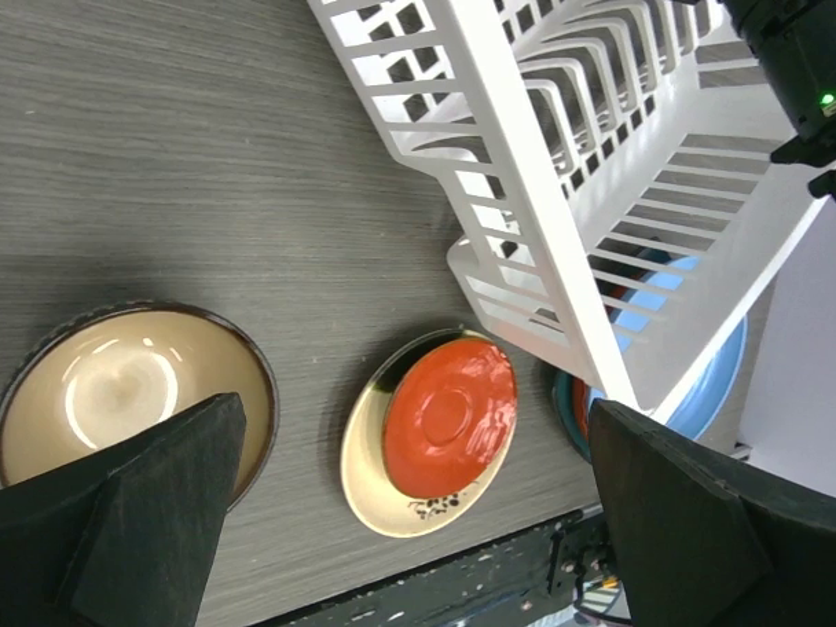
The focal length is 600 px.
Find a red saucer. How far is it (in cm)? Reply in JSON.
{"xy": [454, 402], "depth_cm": 41.0}
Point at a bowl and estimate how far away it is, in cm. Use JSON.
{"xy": [138, 358], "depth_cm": 28.2}
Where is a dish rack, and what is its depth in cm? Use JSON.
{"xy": [587, 117], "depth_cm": 36.1}
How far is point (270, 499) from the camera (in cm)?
36.1
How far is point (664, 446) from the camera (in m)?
0.105
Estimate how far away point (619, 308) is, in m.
0.388
